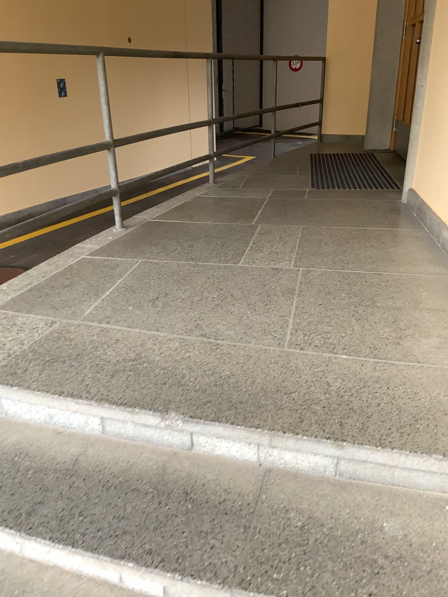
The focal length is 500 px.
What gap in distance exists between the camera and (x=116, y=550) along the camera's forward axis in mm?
1090

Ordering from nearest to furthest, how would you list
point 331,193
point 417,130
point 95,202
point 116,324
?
point 116,324 → point 95,202 → point 417,130 → point 331,193

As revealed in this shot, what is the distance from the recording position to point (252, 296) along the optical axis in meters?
1.97

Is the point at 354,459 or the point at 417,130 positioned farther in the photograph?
the point at 417,130

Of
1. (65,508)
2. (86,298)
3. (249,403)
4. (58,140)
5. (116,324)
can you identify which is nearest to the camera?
(65,508)

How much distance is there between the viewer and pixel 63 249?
8.12 ft

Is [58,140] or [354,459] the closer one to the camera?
[354,459]

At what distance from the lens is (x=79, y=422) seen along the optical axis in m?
1.44

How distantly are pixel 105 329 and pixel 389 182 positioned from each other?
9.75ft

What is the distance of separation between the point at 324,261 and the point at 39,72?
1503mm

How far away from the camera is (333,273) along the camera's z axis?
217 centimetres

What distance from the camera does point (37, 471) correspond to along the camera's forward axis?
1313 millimetres

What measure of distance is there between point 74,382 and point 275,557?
73 cm

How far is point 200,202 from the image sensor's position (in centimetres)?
333

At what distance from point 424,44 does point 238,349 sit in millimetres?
2420

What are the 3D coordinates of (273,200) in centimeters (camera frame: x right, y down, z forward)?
(34, -62, 338)

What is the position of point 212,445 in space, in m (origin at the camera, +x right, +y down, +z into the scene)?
(-0.03, 0.42, 1.34)

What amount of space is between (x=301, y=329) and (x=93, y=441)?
76 cm

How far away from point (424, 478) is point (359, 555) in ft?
0.87

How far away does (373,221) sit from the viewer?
2896 mm

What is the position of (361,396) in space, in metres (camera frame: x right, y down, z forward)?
(0.38, 0.28, 1.35)

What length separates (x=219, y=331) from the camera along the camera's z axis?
1.71 meters

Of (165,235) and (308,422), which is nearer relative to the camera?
(308,422)
